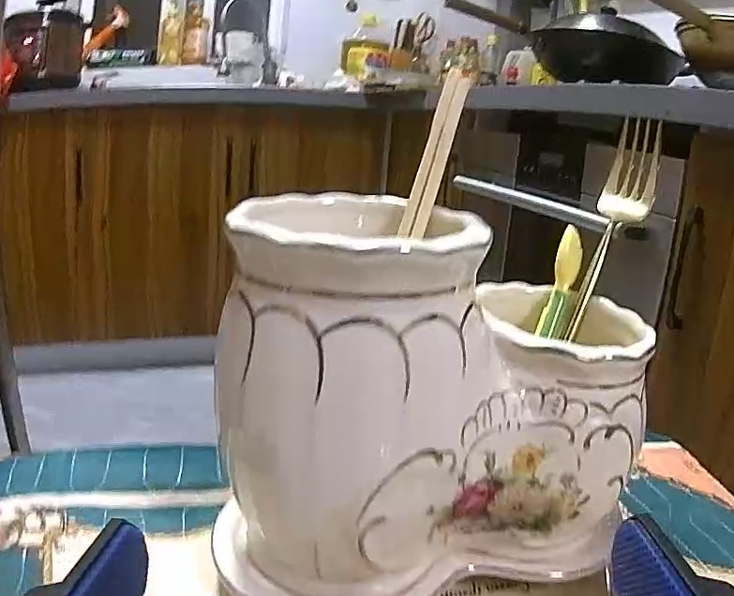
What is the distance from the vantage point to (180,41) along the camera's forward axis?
1871 millimetres

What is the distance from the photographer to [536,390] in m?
0.19

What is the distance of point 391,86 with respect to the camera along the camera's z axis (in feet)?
4.67

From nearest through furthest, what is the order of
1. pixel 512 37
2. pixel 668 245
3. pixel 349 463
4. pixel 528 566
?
1. pixel 349 463
2. pixel 528 566
3. pixel 668 245
4. pixel 512 37

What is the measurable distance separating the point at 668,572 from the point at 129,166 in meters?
1.54

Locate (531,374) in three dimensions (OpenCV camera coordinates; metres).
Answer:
(0.057, 0.026, 0.193)

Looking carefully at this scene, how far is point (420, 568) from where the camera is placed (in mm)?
198

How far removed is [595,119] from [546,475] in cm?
70.3

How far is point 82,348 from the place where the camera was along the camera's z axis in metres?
1.50

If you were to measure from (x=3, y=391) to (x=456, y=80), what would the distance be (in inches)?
33.72

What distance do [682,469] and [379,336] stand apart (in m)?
0.28

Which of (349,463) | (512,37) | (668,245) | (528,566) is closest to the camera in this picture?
(349,463)

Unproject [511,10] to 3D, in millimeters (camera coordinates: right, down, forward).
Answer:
(488, -1010, 1791)

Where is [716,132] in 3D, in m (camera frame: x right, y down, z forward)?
(0.399, -0.203, 0.563)

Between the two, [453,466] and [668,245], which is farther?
[668,245]

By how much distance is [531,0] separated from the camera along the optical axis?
1.73 metres

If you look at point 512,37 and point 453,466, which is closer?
point 453,466

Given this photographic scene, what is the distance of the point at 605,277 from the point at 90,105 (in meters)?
1.27

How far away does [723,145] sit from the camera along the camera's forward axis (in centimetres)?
55.5

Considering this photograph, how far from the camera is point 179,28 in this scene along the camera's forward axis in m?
1.87

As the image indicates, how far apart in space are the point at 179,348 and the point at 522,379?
1521 mm

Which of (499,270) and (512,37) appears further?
(512,37)

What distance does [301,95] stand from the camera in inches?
57.99
